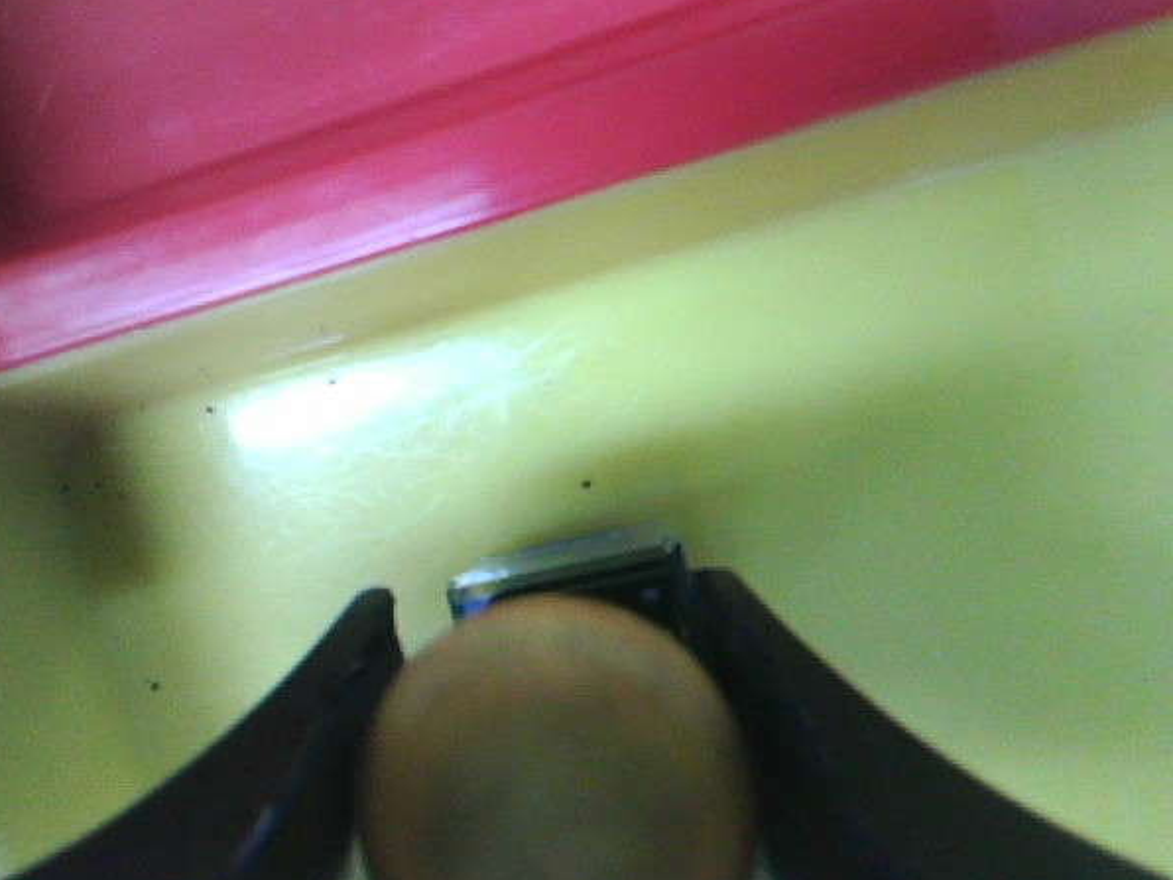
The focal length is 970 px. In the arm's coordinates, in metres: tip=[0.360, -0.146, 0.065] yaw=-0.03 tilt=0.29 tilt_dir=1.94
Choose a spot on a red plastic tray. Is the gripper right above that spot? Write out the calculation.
Red plastic tray: at (164, 130)
Spot straight below the gripper: (561, 658)
Offset right in the picture ≈ -0.068 m
Offset up in the picture ≈ 0.073 m
Picture right, in the arm's axes = (cos(yaw), sin(yaw)) = (cos(-0.03), sin(-0.03)) = (1.000, -0.030)
Picture up, in the arm's axes = (-sin(yaw), cos(yaw)) = (0.030, 1.000)
Move = offset right × picture right + offset up × picture up = -0.068 × (1.000, -0.030) + 0.073 × (0.030, 1.000) = (-0.066, 0.075) m
Target = tip + move = (0.360, -0.146) + (-0.066, 0.075) = (0.294, -0.071) m
Distance to move = √((-0.066)² + 0.075²) = 0.100 m
Lined up (within 0.02 m)? 0.100 ≥ 0.02, so no
